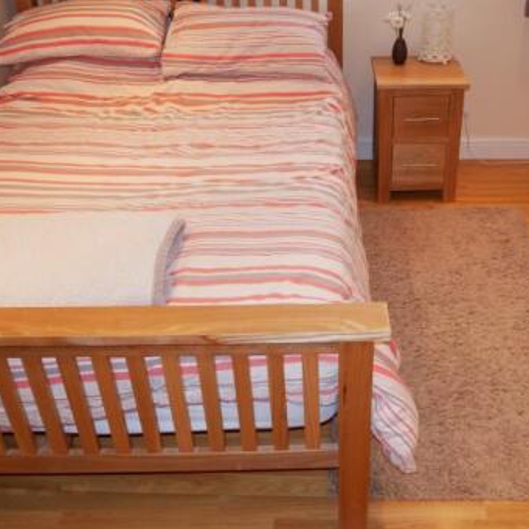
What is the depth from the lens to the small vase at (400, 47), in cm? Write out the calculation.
Edge pixels: (399, 29), (399, 65)
Real span across the view ~ 17.6 cm
Span in pixels = 65 - 29 = 36 px
Focal length ~ 630 px
Distance = focal length * real span / span in pixels = 630 * 17.6 / 36 = 308.0 cm
